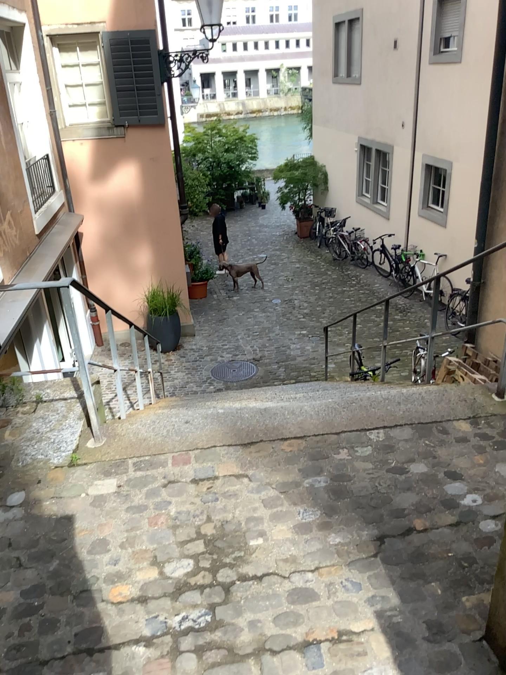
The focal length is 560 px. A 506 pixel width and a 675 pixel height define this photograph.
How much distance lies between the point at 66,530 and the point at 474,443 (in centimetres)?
196

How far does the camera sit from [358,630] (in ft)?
6.14

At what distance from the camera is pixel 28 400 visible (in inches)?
133

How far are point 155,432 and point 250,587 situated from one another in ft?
3.93

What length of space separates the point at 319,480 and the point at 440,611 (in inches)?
31.3

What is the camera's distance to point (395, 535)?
2.25m

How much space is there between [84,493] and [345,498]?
1182 mm

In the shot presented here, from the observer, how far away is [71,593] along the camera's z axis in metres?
2.07

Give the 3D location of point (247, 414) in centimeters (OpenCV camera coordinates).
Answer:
(-2, 47, 315)

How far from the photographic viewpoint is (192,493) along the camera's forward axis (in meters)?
2.54

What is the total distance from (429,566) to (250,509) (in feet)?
2.50

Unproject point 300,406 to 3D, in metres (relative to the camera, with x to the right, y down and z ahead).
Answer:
(0.28, 0.43, 3.20)

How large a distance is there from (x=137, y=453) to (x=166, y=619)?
98 centimetres

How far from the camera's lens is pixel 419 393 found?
3205mm

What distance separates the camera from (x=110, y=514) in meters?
2.43

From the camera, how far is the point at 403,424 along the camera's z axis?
298 cm

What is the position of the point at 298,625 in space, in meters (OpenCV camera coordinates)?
(0.16, 1.00, 1.90)

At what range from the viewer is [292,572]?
6.93ft
